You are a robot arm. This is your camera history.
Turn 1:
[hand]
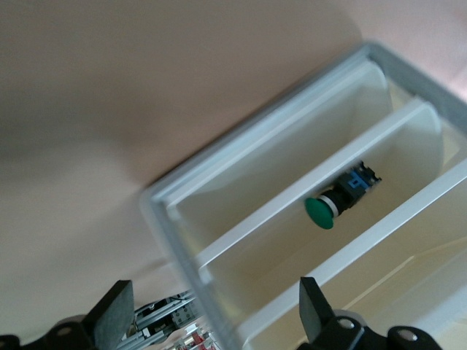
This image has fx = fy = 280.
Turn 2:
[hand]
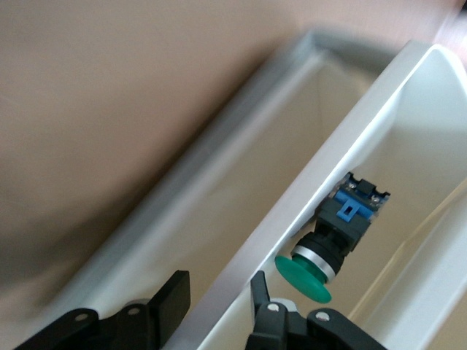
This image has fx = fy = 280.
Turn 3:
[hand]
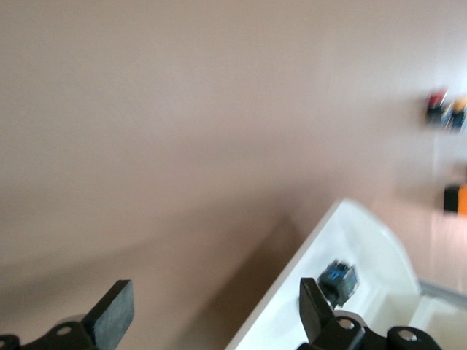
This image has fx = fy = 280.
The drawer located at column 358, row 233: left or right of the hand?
Right
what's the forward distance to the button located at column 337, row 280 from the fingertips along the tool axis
22.0 cm
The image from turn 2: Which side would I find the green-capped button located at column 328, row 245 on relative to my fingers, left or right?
Right
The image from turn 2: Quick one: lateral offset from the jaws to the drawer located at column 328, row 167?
5.7 cm to the right
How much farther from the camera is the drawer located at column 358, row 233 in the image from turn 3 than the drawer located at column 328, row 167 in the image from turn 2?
28.3 cm
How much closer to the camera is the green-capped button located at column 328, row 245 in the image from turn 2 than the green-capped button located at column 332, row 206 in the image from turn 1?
13.0 cm
